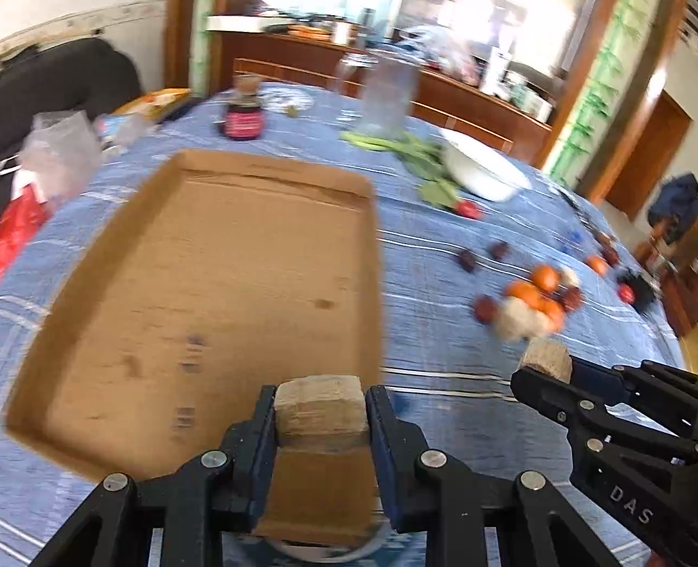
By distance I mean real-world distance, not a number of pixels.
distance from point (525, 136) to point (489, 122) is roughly 131 mm
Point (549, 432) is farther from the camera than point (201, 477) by 153 mm.
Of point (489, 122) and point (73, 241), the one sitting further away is point (489, 122).
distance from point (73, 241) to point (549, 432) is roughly 435 mm
